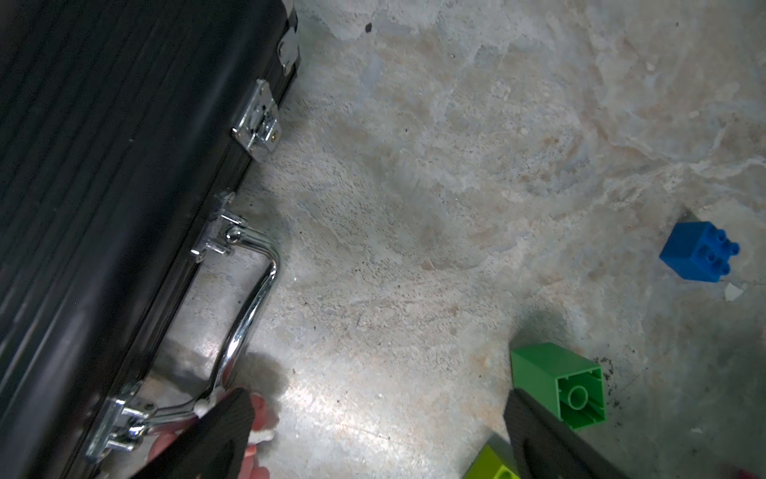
If a vertical crop line were drawn between the green brick at x=559, y=378 and the blue brick at x=682, y=255, which side, right or left, should you keep to retain the green brick at x=559, y=378?

left

Supposing the image were spun a quarter turn four times, would the green brick at x=559, y=378 lie to the right or left of the blue brick at x=682, y=255?

left

Does the right half of the photo contain less or more of the black case at x=129, y=80 than the left half?

less

